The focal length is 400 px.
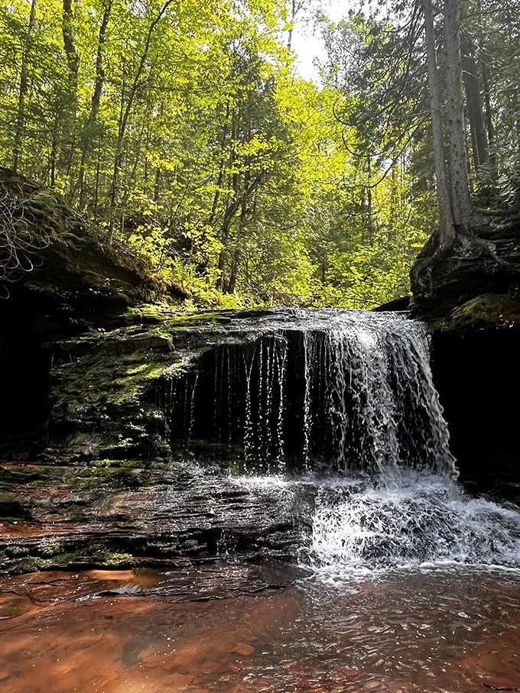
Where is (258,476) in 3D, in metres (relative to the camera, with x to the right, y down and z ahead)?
(-0.03, 2.32, 7.07)

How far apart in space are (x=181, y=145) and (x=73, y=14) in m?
4.24

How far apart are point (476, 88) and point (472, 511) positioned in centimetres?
1432

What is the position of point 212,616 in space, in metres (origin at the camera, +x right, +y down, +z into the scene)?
(-0.41, 2.33, 3.43)

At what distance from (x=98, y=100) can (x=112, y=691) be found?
11.9m

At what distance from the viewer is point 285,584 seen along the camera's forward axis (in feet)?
13.5

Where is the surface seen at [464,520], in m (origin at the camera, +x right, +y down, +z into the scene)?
(2.85, 2.43, 5.53)

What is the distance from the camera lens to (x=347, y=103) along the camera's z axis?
1208cm

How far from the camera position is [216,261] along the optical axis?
12.8 metres

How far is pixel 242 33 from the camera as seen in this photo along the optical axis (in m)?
12.2

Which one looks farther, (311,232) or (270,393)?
(311,232)

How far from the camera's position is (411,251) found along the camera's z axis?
17375mm

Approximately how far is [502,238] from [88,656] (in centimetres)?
922

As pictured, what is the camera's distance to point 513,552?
4.90 metres

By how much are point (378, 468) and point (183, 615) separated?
491cm

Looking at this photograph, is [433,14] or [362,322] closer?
[362,322]

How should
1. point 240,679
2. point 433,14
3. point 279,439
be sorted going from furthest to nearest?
point 433,14 > point 279,439 > point 240,679

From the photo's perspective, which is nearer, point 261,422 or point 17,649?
point 17,649

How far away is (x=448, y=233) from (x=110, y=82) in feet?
31.4

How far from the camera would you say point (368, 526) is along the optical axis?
209 inches

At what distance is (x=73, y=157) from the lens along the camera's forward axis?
10.3m

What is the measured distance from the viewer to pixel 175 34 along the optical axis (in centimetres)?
1054

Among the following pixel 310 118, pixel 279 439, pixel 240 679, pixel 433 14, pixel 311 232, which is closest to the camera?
pixel 240 679
